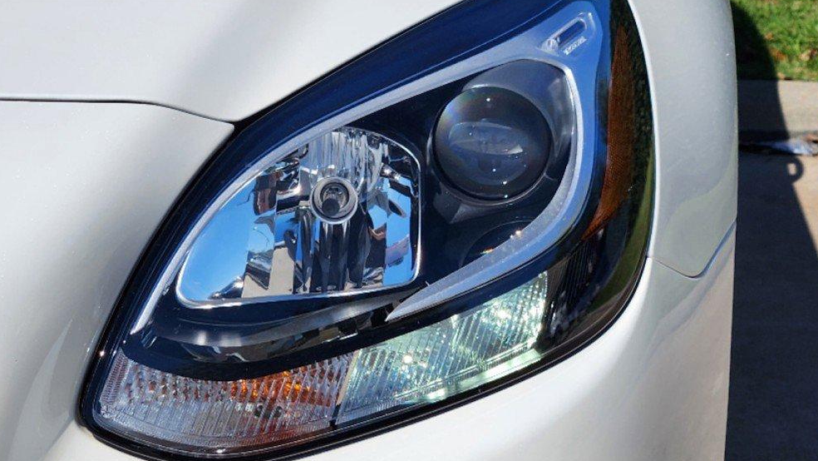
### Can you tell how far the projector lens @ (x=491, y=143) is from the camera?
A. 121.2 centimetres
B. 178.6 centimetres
A

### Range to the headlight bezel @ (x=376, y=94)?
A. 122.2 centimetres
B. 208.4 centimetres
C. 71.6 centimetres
A

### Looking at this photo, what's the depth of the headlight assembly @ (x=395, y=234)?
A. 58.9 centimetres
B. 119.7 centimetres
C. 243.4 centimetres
B

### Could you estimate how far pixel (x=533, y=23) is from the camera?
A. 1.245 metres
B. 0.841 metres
A

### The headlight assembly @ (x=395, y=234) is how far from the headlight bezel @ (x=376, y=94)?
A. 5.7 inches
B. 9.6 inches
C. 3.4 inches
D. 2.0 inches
C

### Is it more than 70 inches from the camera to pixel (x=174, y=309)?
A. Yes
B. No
B

